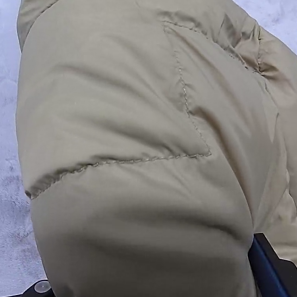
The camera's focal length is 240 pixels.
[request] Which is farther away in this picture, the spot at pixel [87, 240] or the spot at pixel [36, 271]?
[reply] The spot at pixel [36, 271].
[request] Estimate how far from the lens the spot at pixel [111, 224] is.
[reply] 2.6 inches.
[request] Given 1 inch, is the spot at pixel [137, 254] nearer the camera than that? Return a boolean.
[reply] False
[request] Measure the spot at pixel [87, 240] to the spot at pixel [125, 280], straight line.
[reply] 0.6 inches.
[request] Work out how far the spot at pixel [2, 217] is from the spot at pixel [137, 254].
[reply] 7.4 inches.
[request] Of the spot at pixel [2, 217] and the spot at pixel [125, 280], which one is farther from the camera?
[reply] The spot at pixel [2, 217].
